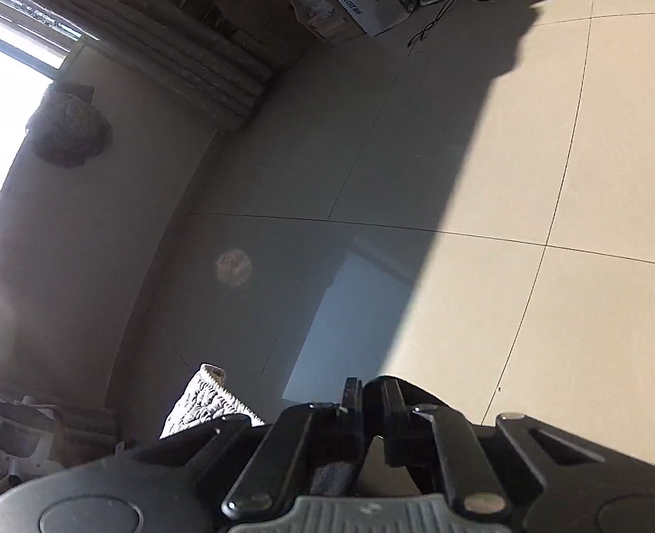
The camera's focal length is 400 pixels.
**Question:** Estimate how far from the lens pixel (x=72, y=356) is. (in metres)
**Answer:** Roughly 1.842 m.

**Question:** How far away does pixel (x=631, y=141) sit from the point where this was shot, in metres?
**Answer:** Its depth is about 0.469 m.

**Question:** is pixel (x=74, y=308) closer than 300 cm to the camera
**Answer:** yes

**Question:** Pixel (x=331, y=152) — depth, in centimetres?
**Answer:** Roughly 117.6 cm from the viewpoint.

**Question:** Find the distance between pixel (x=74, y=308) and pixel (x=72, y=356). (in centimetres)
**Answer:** About 27.0 cm.

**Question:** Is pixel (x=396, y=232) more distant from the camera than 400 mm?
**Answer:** yes

